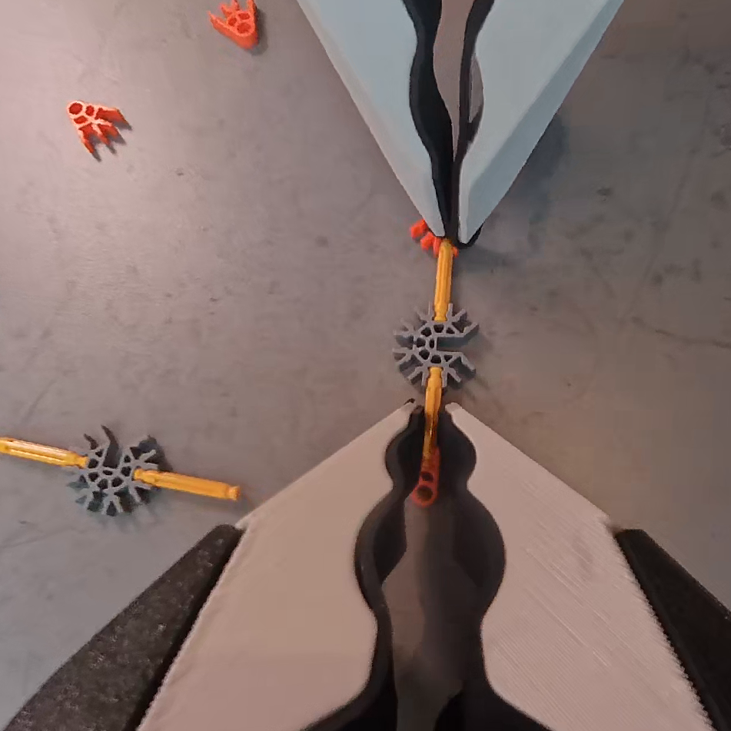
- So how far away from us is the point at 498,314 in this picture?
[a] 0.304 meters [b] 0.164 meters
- b
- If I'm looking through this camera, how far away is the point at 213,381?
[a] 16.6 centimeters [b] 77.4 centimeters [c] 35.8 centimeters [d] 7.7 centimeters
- a
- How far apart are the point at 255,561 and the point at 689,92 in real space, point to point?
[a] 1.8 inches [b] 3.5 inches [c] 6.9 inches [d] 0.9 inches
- c
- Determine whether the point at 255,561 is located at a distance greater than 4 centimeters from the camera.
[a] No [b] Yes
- b
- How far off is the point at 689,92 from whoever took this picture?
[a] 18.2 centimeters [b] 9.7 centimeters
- a
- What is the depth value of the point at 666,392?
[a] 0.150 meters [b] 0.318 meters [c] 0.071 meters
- a
